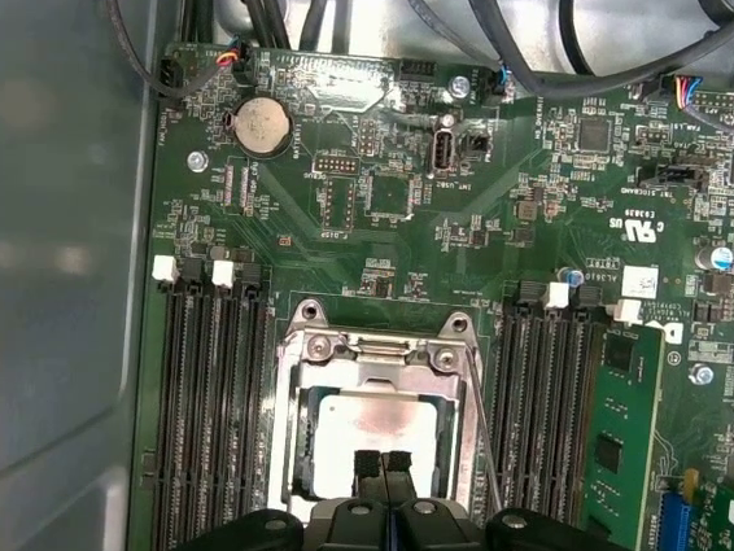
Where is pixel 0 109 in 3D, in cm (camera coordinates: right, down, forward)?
(-8.1, -3.7, 11.1)

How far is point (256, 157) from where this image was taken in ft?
0.622

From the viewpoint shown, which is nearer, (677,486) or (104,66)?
(104,66)

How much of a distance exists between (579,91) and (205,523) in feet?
0.685

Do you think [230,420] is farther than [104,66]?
Yes

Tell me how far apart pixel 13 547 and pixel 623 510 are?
180mm

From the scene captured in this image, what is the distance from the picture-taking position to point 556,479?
192 millimetres

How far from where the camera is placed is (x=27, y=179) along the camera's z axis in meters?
0.123

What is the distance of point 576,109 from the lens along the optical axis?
19.2 cm

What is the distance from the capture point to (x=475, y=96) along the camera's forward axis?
0.191m

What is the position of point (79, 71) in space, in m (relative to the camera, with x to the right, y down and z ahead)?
(-0.080, -0.057, 0.140)

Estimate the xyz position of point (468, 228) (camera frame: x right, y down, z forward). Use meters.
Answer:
(0.038, -0.017, 0.192)

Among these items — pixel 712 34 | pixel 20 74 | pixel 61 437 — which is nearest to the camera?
pixel 20 74

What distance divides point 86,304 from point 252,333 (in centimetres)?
5.7

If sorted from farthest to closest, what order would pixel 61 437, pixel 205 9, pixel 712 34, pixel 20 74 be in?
pixel 205 9
pixel 712 34
pixel 61 437
pixel 20 74

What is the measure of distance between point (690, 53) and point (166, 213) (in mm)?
195

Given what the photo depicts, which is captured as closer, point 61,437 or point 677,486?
point 61,437

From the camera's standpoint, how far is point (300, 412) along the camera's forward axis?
19.0 centimetres

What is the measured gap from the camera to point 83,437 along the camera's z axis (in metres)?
0.160

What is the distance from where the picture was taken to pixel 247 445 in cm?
19.2

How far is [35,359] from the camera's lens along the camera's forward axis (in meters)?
0.132

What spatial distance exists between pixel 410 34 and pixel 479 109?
0.043 m

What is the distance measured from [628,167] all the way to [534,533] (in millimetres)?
144
